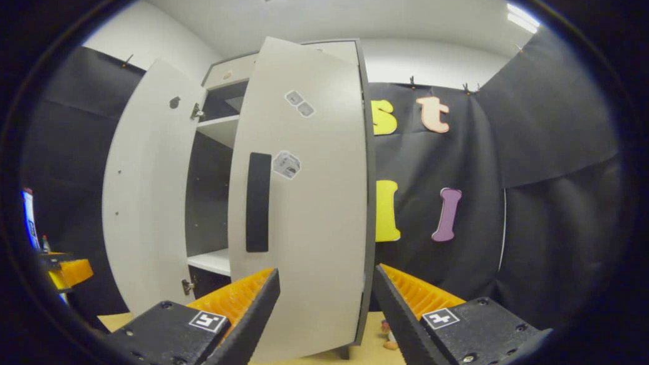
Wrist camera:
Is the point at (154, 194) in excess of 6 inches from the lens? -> Yes.
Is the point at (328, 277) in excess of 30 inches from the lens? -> No.
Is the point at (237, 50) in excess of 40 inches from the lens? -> Yes.
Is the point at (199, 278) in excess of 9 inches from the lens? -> Yes.
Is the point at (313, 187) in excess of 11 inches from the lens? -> Yes.
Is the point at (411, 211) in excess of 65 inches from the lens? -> No.
